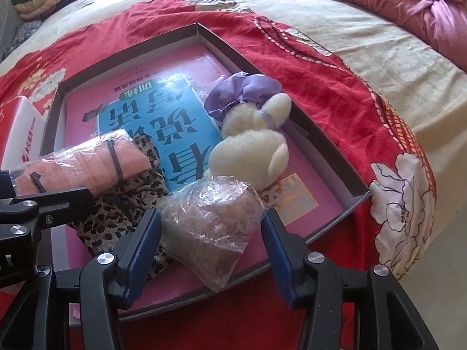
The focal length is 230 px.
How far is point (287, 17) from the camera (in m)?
0.345
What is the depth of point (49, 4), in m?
1.139
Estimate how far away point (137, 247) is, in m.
0.085
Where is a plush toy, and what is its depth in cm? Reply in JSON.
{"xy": [251, 106], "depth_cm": 15.7}
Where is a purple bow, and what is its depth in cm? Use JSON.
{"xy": [241, 88], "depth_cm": 16.8}
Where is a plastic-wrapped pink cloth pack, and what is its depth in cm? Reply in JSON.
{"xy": [210, 219], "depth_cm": 10.6}
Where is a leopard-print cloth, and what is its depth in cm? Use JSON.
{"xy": [118, 211], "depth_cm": 14.3}
